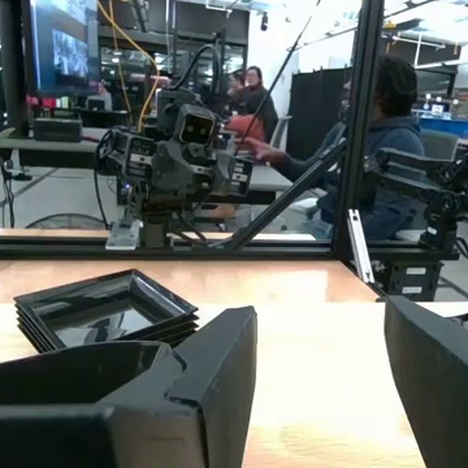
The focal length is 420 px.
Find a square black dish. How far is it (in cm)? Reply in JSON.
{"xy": [111, 307], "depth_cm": 21.9}
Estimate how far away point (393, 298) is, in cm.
10.3
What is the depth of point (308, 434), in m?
0.177
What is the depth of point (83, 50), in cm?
133.2
